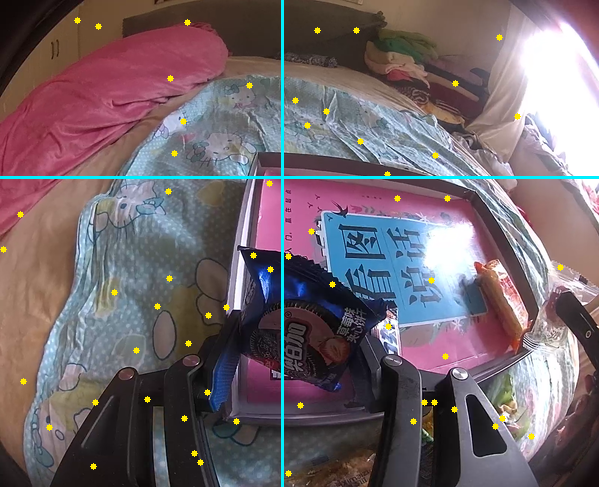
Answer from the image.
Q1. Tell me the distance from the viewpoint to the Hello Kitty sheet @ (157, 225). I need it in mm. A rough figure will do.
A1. 160mm

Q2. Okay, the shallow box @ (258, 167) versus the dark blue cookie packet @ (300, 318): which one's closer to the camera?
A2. the dark blue cookie packet

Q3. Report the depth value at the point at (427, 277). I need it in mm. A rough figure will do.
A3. 183mm

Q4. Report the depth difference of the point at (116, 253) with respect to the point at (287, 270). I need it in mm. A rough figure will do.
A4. 66mm

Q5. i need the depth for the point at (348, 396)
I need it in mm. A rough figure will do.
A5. 117mm

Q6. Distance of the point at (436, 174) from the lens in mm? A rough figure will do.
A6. 332mm

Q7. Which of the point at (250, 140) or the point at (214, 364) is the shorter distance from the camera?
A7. the point at (214, 364)

